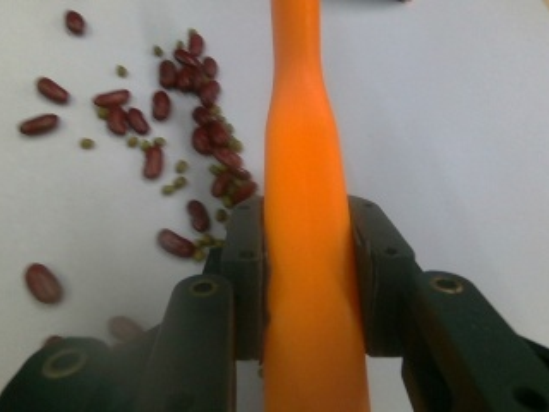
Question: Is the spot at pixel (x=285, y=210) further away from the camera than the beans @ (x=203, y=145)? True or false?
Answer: false

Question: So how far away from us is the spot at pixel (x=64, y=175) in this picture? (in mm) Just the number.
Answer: 150

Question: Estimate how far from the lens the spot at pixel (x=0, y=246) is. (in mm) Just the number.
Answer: 133

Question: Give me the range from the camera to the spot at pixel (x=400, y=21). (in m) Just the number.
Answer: 0.262

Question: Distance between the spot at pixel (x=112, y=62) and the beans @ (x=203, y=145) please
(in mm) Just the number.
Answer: 65

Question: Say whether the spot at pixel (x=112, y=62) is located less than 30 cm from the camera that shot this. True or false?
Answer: true

